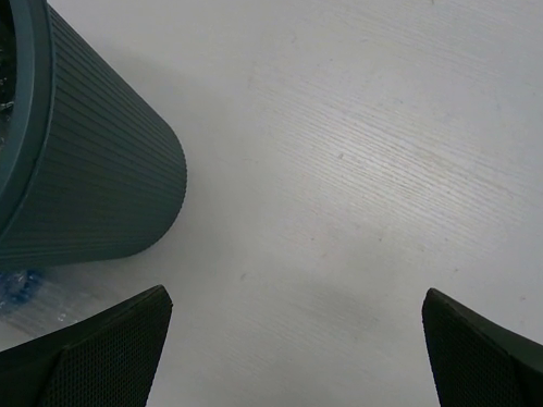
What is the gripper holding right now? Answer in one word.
Nothing
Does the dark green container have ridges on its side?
Yes, its side is covered in fine ridges.
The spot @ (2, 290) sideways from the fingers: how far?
left 28.5 centimetres
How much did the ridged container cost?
I can't tell its price from the photo.
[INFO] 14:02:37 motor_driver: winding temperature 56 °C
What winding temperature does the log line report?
56 °C
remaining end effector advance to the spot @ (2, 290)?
about 13.6 centimetres
